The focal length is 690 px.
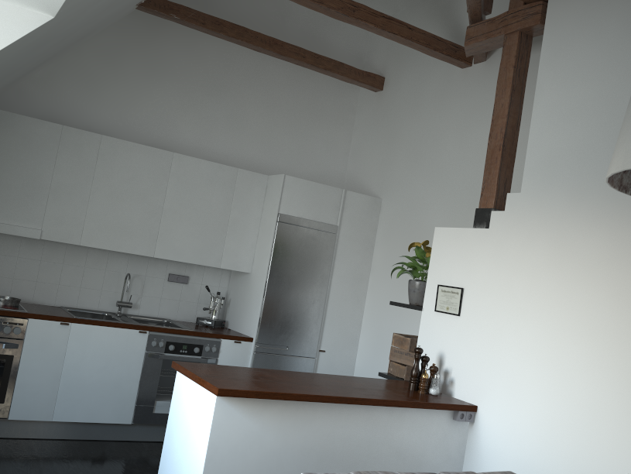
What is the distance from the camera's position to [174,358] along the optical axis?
5578mm

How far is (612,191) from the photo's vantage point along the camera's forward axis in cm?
355

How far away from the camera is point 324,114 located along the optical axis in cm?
708

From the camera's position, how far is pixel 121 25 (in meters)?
6.06

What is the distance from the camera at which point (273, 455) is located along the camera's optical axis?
3.53m

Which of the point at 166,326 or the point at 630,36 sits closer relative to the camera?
the point at 630,36

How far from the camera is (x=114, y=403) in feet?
17.7

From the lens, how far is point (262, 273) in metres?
6.04

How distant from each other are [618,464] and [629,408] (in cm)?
27

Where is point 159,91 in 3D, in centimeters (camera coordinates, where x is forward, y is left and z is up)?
(625, 142, 132)

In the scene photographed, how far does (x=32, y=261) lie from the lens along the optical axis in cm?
578

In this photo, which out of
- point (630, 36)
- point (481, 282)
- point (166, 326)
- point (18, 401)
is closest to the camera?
point (630, 36)

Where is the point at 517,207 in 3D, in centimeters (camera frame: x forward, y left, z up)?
(412, -123, 18)

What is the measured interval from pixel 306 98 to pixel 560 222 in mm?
3734

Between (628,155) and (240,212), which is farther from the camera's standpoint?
(240,212)

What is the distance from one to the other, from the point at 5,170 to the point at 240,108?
225 cm

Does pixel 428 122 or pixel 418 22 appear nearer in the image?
pixel 428 122

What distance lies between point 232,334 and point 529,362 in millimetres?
2879

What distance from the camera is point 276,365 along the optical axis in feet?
19.8

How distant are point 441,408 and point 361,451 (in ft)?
1.82

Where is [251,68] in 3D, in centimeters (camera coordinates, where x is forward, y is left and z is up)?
(667, 63, 164)

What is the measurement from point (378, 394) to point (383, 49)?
4.19 meters

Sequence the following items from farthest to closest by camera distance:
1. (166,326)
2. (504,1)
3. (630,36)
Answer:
(166,326) → (504,1) → (630,36)
